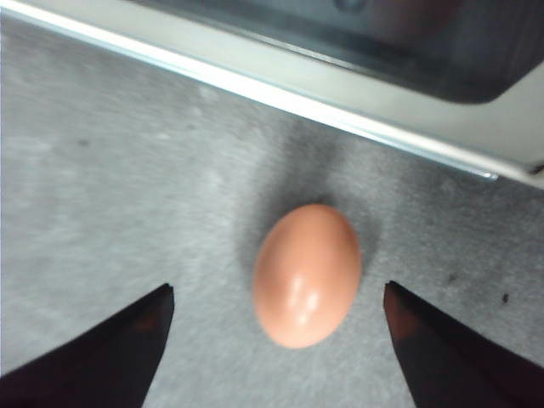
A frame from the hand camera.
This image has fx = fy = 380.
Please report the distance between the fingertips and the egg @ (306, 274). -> 1.0 inches
